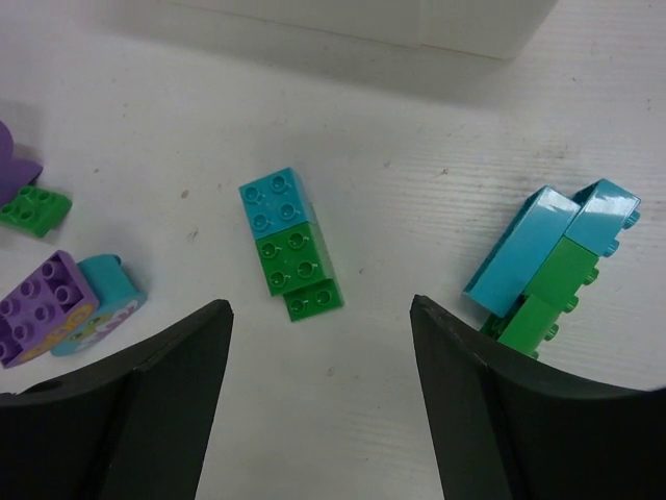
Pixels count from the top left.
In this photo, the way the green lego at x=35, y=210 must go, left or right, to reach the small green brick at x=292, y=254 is right.
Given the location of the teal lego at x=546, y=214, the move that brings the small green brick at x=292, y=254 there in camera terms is 12.1 centimeters right, 1.9 centimeters up and 2.5 centimeters back.
